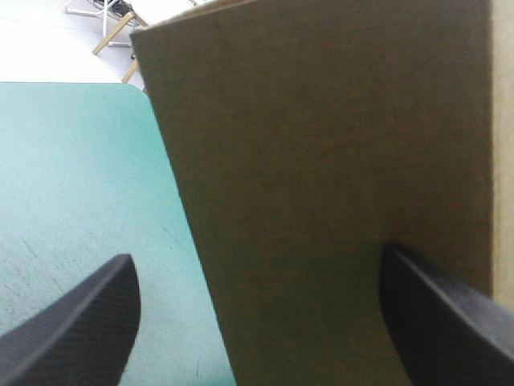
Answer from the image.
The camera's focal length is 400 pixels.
- how far do my fingers have to go to hit the board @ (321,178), each way
In centimetres, please.
- right by 1.9cm, up by 2.9cm and forward by 0.8cm
